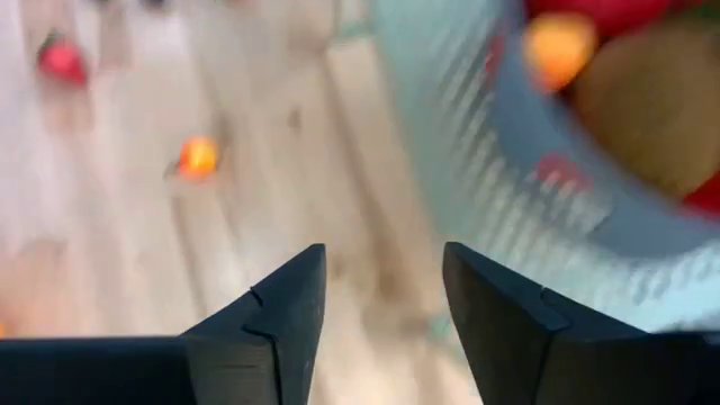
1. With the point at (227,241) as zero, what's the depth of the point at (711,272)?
approx. -10 cm
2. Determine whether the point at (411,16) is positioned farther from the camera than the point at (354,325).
yes
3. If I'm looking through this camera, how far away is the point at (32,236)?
approx. 30 cm
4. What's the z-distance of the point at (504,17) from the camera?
approx. 15 cm
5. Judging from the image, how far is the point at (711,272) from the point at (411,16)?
approx. 33 cm
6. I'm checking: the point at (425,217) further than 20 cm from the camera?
yes
